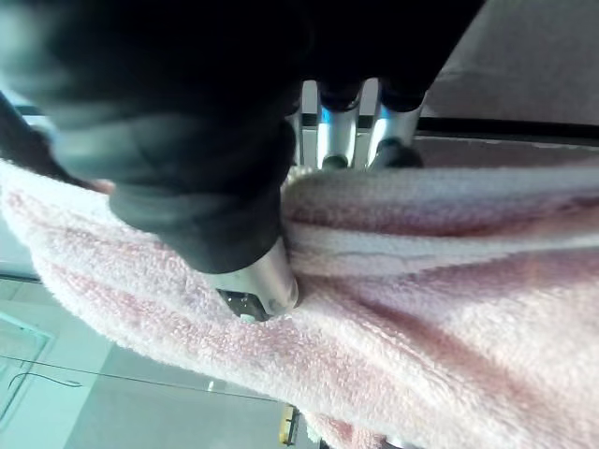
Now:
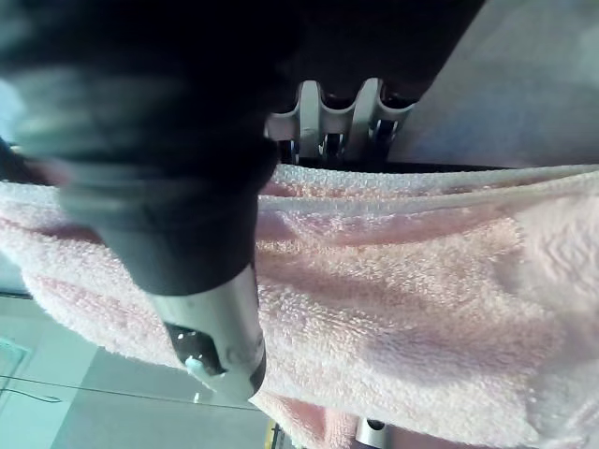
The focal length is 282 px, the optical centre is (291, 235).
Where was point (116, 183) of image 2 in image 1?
on the gripper
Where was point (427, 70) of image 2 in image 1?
on the gripper
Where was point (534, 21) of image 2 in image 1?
out of view
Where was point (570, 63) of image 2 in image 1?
out of view
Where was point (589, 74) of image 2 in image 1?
out of view
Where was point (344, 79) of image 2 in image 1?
on the gripper
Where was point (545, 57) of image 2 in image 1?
out of view
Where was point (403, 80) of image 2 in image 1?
on the gripper
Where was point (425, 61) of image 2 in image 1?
on the gripper
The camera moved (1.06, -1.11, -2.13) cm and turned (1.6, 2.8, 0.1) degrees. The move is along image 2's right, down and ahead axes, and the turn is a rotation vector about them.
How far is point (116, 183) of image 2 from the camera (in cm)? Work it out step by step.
Same point in image 1: it moves with the camera, so can't triangulate
Depth ~ 4.4 cm
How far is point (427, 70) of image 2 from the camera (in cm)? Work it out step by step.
Same point in image 1: it moves with the camera, so can't triangulate
Depth ~ 6.8 cm
